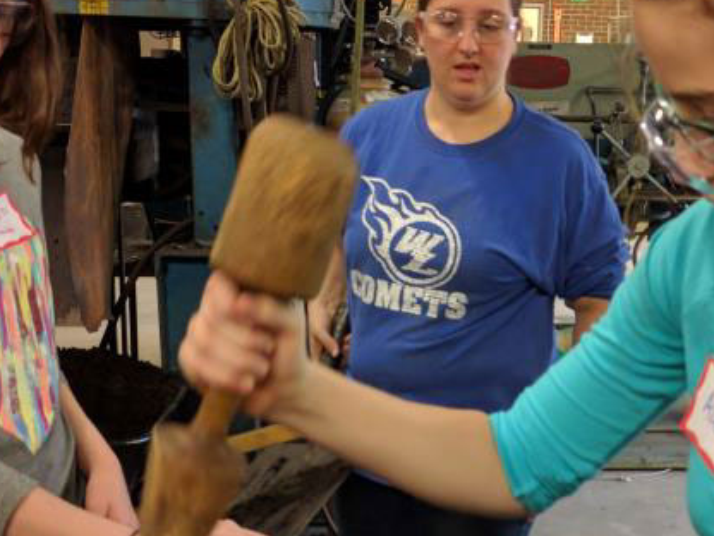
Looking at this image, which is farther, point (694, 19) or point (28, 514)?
point (28, 514)

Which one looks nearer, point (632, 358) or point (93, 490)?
point (632, 358)

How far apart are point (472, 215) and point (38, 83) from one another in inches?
31.4

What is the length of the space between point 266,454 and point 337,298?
0.41 meters

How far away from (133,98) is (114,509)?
70.7 inches

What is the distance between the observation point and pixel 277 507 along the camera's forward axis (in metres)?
2.36

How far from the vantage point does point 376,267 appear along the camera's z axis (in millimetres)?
2052

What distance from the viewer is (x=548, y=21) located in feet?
42.2

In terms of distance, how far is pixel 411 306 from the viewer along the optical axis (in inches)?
79.3

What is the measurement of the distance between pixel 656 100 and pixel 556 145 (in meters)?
1.20

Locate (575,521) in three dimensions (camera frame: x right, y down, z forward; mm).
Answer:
(772, 891, 3635)

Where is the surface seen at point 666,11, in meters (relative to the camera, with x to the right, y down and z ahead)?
(0.21, -0.17, 0.74)

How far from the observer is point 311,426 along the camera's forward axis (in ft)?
3.33

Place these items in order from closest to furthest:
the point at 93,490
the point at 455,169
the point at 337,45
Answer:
the point at 93,490 < the point at 455,169 < the point at 337,45

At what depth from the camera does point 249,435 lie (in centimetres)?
247

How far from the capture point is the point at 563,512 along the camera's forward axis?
3.71 m

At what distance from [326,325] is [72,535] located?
124cm

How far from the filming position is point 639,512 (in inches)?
146

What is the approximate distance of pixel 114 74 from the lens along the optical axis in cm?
293

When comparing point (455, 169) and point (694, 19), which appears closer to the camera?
point (694, 19)

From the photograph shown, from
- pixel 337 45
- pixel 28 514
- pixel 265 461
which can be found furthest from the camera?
pixel 337 45

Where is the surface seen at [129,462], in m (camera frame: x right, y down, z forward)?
(-0.51, 0.44, 2.37)

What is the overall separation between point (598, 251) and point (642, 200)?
124 inches
